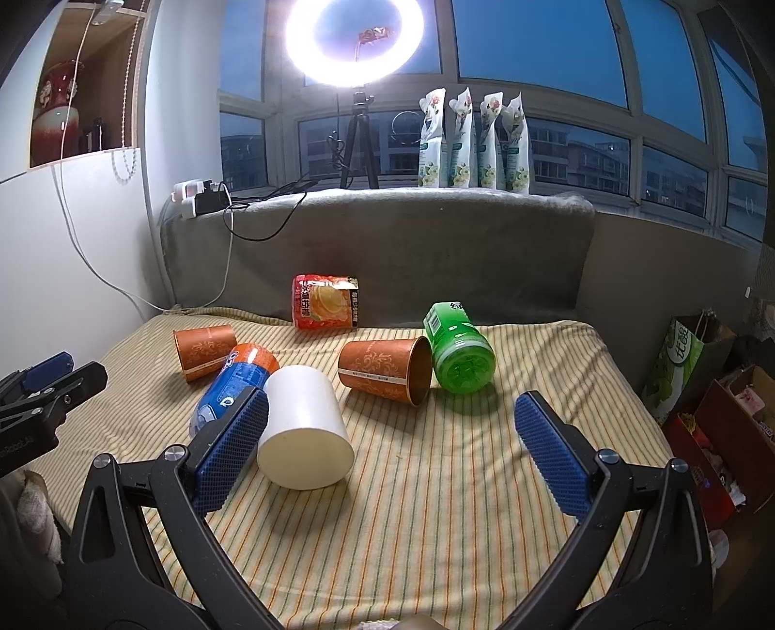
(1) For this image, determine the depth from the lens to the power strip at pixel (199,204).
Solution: About 47.7 centimetres.
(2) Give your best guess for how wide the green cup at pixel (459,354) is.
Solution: About 5.9 centimetres.
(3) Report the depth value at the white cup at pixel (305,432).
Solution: About 18.4 centimetres.
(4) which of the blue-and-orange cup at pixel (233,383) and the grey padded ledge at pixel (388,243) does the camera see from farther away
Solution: The grey padded ledge.
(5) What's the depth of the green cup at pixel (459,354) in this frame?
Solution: About 28.6 centimetres.
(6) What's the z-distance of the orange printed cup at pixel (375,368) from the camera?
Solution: About 27.9 centimetres.
